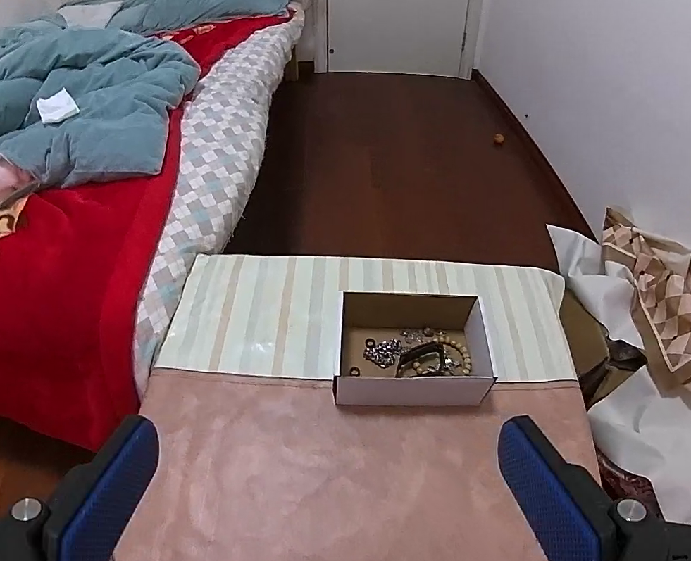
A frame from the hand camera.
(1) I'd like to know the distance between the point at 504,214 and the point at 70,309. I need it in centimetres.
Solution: 140.0 centimeters
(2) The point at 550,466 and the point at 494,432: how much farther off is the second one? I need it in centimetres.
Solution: 39.3 centimeters
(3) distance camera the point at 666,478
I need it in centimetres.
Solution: 63.6 centimeters
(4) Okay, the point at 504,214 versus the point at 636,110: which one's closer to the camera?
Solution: the point at 636,110
